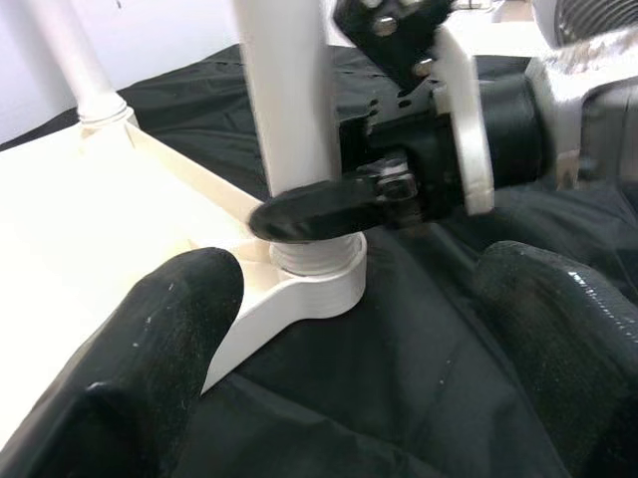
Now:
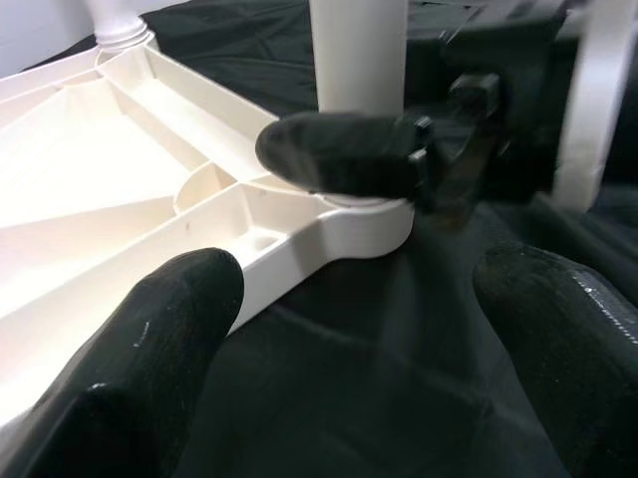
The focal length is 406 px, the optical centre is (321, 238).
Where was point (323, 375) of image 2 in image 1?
[262, 442]
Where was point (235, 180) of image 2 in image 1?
hidden
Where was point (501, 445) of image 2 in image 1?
out of view
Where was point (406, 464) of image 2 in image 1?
out of view
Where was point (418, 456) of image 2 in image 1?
out of view
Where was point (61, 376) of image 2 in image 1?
on the gripper
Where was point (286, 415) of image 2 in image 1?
out of view
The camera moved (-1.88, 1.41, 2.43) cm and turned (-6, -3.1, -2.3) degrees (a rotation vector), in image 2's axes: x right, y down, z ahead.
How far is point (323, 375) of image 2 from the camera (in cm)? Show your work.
Same point in image 1: (262, 442)
Lens distortion: small
Corrected for the turn = (262, 442) rotated by (6, 3.1, 2.3) degrees = (280, 388)
Disparity in x = 280 - 323 = -43 px
Pixels from centre = 280 - 321 = -41 px
Depth = (focal length * move right - pixels from centre * move ahead) / disparity = (406 * (-1.88) - (-41) * 2.43) / (-43) = (-763.28 - (-99.63)) / (-43) = -663.65 / (-43) = 15.4 cm
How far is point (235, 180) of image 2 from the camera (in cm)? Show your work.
Same point in image 1: hidden, so can't triangulate
Estimated depth ≈ 18.9 cm
